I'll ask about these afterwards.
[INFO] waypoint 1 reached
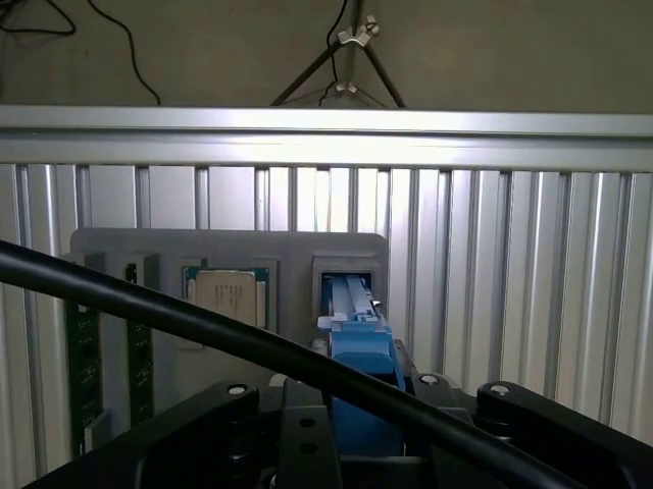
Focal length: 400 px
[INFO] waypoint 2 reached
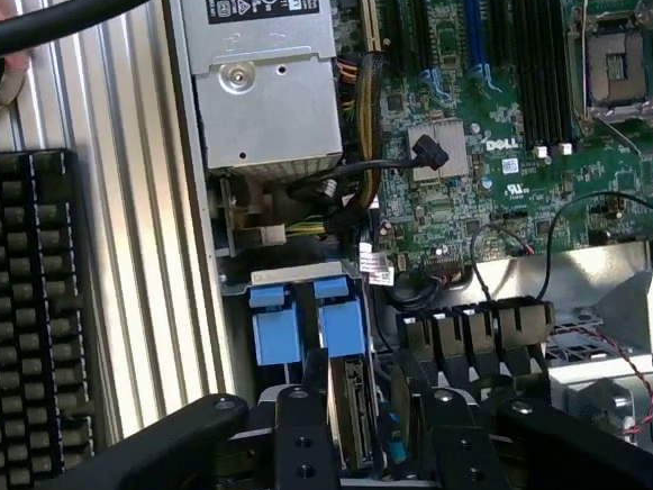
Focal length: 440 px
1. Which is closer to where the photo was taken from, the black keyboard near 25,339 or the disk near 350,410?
disk
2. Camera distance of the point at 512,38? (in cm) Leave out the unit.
34.8
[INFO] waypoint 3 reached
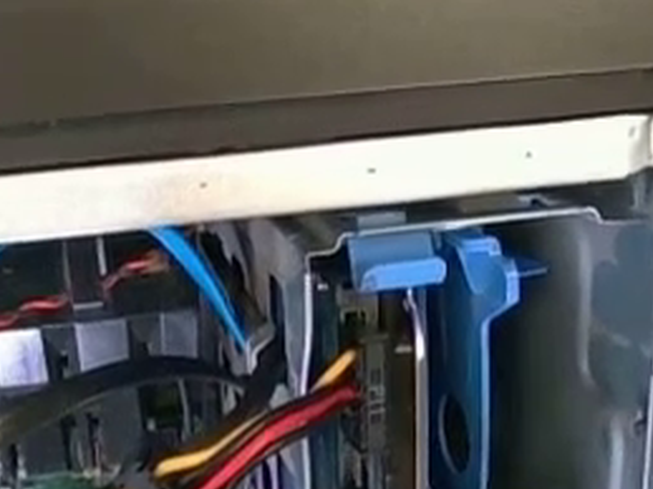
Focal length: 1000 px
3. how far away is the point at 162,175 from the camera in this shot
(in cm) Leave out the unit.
16.2
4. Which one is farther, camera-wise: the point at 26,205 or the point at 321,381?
point at 321,381
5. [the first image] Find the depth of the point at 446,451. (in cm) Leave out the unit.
7.7
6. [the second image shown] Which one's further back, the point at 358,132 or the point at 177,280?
point at 177,280
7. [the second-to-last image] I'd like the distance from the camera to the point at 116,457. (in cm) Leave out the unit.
8.2
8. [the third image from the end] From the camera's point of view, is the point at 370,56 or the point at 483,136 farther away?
point at 370,56
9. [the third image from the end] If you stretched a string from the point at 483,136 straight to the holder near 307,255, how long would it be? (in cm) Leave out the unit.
14.0
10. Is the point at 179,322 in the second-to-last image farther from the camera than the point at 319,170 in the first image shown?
Yes
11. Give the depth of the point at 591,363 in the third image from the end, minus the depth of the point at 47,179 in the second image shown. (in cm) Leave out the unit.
-6.3
